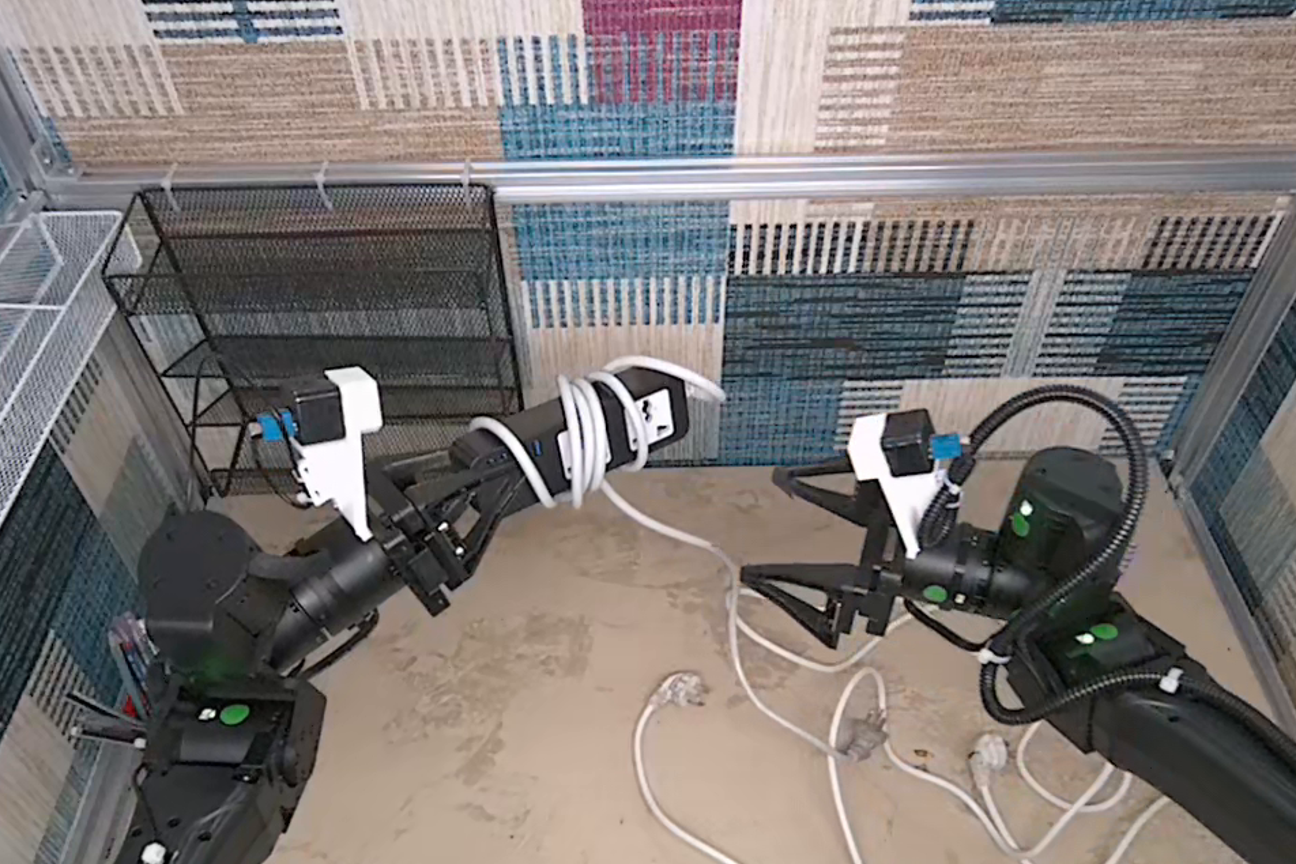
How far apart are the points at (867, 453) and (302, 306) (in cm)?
70.7
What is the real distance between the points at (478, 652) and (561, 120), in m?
0.52
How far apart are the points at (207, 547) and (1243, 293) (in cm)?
105.6
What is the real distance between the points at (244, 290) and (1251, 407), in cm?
108.8
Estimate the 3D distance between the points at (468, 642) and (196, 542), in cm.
56.2
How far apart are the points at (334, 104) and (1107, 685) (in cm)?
79.1
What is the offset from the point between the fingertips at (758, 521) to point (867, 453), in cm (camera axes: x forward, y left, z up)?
-9.1, -5.6, 3.7
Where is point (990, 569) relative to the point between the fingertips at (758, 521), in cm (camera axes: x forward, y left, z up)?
-4.5, -14.6, -3.3
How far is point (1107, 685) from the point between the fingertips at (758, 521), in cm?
24.5
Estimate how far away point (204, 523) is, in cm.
53.1
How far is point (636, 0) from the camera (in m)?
0.85
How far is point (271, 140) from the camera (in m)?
0.94
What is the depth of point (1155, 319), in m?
1.12
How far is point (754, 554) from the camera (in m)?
1.16
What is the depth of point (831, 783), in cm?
92.3
